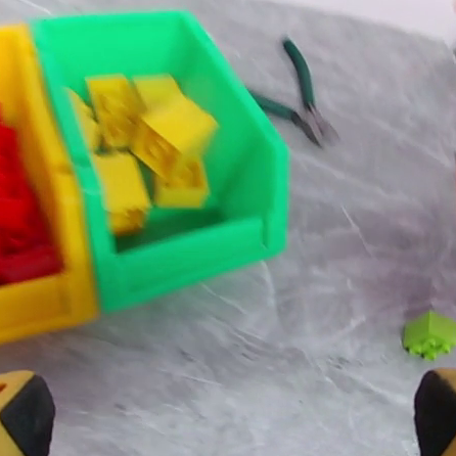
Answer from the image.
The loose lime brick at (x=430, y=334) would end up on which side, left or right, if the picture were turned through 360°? Right.
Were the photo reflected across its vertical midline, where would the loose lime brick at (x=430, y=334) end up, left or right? Left.
